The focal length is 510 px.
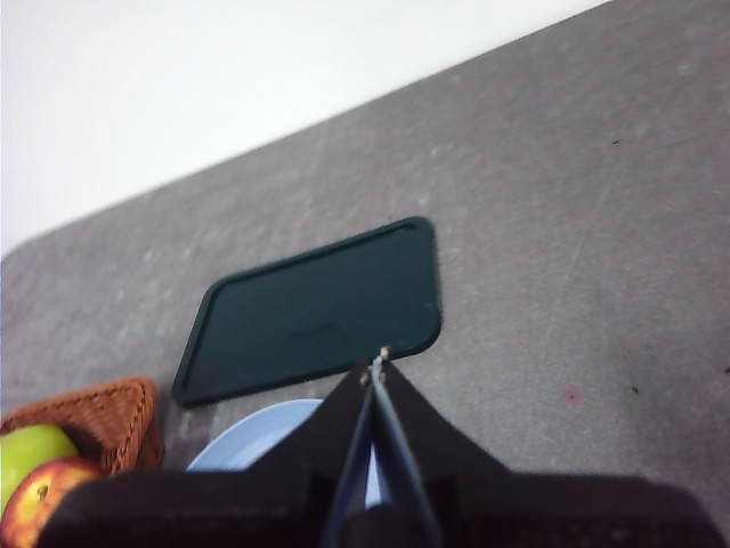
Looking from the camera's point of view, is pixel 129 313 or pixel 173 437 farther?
pixel 129 313

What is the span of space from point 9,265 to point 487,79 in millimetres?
874

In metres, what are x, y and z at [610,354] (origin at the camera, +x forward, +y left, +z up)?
(0.344, -0.157, -0.055)

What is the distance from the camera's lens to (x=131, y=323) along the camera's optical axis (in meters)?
0.622

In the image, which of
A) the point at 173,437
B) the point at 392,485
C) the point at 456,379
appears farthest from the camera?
the point at 173,437

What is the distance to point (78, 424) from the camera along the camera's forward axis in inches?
18.34

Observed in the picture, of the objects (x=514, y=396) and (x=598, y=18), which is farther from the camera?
(x=598, y=18)

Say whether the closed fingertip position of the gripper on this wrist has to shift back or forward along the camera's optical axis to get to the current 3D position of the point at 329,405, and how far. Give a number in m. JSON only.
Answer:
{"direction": "back", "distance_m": 0.022}

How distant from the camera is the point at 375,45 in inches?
27.73

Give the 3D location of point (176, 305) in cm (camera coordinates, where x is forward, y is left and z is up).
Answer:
(60.7, 23.3, -3.9)

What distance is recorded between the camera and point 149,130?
2.669ft

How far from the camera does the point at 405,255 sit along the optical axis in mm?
486

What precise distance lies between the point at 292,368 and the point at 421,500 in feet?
1.267

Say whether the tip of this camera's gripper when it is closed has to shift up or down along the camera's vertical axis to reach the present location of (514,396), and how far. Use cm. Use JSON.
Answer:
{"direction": "down", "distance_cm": 5.6}

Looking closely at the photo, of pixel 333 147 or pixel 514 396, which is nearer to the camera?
pixel 514 396

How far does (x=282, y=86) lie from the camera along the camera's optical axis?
0.752 meters

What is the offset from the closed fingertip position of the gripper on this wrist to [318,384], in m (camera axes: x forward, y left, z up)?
(0.309, 0.047, -0.064)

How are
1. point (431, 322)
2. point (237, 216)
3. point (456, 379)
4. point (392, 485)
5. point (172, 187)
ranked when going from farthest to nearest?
point (172, 187) > point (237, 216) > point (431, 322) > point (456, 379) > point (392, 485)

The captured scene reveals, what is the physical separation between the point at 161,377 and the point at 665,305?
1.507 ft

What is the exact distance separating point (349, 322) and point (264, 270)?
15.4 centimetres

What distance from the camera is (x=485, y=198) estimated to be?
0.501 metres

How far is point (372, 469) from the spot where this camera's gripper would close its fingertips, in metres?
0.137

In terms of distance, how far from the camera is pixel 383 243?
51.1 centimetres

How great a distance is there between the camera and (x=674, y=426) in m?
0.299

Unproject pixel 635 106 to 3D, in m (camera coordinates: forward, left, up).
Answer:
(0.497, -0.251, 0.159)

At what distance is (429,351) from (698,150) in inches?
10.98

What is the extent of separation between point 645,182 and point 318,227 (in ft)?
1.079
